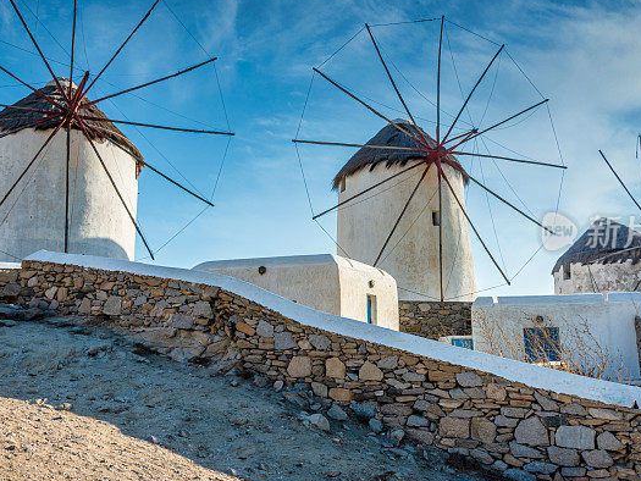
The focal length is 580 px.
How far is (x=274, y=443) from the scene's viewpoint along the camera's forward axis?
4.98m

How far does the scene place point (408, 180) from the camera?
16817 millimetres

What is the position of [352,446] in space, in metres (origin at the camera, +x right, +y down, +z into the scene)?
(0.29, 1.85, 5.22)

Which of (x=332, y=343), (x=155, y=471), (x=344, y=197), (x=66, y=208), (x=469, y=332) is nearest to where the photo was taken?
(x=155, y=471)

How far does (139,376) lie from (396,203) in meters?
11.8

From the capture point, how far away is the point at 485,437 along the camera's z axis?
5336 mm

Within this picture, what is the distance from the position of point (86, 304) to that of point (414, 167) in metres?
10.9

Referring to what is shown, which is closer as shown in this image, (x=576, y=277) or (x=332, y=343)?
(x=332, y=343)

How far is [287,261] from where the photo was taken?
373 inches

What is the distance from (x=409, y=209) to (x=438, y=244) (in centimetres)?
132

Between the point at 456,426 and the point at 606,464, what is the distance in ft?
4.20

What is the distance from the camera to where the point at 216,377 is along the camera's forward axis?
622 centimetres

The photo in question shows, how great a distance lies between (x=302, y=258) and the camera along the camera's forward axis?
31.0 feet

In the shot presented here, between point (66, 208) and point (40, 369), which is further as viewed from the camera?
point (66, 208)

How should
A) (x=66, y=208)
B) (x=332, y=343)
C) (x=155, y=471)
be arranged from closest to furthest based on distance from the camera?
(x=155, y=471) < (x=332, y=343) < (x=66, y=208)

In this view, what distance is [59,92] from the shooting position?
13.7 m

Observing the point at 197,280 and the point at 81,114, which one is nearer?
the point at 197,280

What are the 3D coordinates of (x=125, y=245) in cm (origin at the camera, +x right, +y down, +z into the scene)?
(-484, 13, 1430)

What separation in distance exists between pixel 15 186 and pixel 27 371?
8.38m

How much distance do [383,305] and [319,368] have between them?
506 cm

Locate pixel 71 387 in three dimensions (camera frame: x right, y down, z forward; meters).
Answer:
(-2.34, 1.38, 5.46)

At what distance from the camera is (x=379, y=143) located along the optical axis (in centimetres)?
1749

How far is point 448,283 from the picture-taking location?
1636 centimetres
